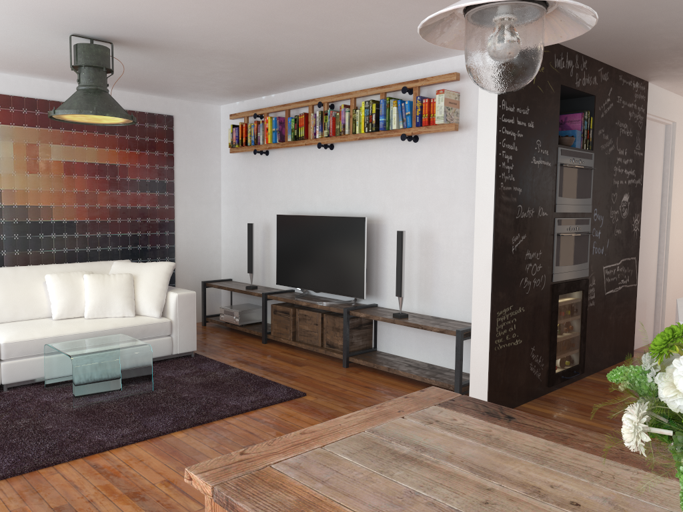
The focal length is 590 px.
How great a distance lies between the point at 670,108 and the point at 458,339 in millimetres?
3514

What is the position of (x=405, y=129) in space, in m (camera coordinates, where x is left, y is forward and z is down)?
(-0.51, 4.68, -1.01)

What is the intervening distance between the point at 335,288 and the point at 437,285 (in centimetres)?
101

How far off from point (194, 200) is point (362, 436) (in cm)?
549

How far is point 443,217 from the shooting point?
4649 millimetres

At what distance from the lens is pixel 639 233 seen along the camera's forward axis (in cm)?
539

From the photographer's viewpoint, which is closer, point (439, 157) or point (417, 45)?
point (417, 45)

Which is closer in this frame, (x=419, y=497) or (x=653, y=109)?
(x=419, y=497)

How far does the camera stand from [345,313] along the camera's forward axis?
16.3 feet

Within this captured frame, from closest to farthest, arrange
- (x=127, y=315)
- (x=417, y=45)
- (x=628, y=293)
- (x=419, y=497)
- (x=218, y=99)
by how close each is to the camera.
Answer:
(x=419, y=497)
(x=417, y=45)
(x=127, y=315)
(x=628, y=293)
(x=218, y=99)

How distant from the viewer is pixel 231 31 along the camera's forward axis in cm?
393

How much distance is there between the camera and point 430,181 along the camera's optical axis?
4.72 metres

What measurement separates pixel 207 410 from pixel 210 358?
142 centimetres

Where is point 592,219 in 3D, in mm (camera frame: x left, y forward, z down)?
(-1989, 4685, -293)

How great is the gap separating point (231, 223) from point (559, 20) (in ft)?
18.9

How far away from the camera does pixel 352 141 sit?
518 cm

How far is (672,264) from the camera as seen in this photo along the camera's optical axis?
610 cm

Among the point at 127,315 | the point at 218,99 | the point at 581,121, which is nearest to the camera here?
the point at 581,121

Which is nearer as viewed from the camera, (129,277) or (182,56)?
(182,56)

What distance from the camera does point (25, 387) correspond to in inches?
168

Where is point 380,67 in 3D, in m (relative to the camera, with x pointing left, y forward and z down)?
(-0.32, 4.86, -1.56)

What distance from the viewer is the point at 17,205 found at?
5437mm

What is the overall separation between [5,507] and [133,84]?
4160 millimetres
